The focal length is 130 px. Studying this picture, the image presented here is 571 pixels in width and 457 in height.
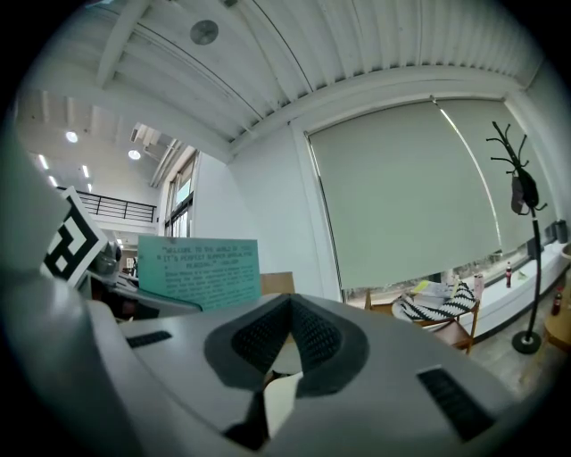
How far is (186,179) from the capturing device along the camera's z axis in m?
3.983

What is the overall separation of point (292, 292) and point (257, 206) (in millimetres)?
1013

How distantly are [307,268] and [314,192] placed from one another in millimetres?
694

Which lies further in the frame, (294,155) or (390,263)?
(294,155)

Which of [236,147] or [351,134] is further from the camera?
[236,147]

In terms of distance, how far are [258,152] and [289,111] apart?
2.199 feet

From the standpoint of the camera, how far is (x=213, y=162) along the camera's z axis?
7.394ft

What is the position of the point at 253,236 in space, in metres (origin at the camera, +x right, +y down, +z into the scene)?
(-0.406, 0.097, 1.526)

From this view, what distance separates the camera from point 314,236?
45.18 inches

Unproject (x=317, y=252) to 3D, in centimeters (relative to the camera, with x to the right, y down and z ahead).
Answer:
(24.1, 20.8, 112.1)

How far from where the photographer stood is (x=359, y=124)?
122.4 cm

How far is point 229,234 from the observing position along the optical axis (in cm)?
174.6

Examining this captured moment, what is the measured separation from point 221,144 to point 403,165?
2.332 m

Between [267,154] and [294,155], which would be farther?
[267,154]

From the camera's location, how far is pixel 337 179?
131.6 centimetres

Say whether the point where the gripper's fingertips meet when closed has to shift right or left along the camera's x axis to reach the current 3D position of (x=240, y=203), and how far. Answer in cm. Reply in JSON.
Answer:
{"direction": "left", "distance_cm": 63.5}

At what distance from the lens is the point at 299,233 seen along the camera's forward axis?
1.258m

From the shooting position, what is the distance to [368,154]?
1173mm

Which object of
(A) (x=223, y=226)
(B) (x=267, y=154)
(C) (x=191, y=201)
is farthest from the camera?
(C) (x=191, y=201)

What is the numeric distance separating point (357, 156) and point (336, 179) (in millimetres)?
342

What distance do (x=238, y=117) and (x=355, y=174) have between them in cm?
163.8

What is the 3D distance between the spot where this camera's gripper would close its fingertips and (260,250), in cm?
139.0

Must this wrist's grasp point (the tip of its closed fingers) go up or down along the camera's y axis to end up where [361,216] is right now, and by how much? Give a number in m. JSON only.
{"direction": "up", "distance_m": 0.160}

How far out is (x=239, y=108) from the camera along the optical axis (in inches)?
52.12

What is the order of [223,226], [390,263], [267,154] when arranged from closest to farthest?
[390,263]
[267,154]
[223,226]

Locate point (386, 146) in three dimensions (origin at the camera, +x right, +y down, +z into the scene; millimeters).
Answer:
(1010, -836, 1082)

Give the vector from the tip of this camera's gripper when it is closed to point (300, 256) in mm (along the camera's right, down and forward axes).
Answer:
(112, 214, 1117)
